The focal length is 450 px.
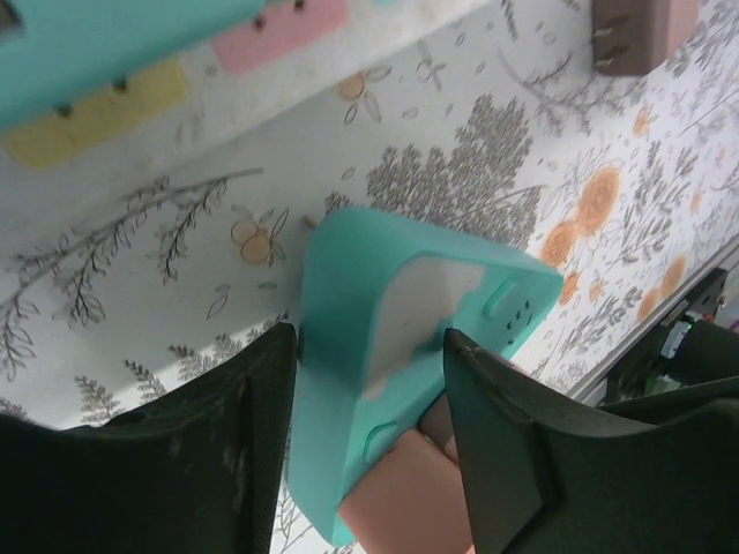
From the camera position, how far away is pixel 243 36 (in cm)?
9.4

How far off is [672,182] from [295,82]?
0.32 meters

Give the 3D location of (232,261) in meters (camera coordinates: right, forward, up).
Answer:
(-0.042, 0.143, 0.005)

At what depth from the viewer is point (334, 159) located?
5.98 inches

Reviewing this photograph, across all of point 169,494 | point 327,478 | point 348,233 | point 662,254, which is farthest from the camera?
point 662,254

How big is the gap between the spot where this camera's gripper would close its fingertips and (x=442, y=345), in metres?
0.03

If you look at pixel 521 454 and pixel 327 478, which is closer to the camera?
pixel 521 454

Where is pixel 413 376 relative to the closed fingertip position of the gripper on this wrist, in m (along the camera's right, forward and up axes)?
(0.015, 0.000, -0.014)

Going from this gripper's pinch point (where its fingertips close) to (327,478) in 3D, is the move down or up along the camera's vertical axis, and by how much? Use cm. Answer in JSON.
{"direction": "down", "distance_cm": 5.0}

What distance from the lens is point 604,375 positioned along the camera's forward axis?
37.3 cm

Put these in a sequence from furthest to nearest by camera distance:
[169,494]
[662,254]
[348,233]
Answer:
[662,254] → [348,233] → [169,494]

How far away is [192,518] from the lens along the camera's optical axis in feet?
0.23

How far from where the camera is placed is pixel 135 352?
0.441 feet

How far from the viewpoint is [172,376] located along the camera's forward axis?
144 mm

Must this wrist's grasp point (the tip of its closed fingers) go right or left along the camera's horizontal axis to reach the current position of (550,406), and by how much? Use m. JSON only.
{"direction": "right", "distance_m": 0.032}

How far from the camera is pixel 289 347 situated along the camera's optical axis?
5.42 inches

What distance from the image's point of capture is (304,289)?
137 millimetres

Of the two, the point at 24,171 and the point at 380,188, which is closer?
the point at 24,171

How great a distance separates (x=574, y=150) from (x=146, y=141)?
21.3cm

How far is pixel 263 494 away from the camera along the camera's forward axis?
0.11 meters

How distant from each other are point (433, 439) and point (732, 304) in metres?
0.54

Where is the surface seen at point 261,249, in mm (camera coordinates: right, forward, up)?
(-34, 147, 9)

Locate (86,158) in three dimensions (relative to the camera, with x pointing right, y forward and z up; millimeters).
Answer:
(-53, 85, 23)

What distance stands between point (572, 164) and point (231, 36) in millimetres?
199

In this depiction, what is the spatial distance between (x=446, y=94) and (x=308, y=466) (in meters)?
0.15

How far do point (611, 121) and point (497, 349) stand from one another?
15.1 cm
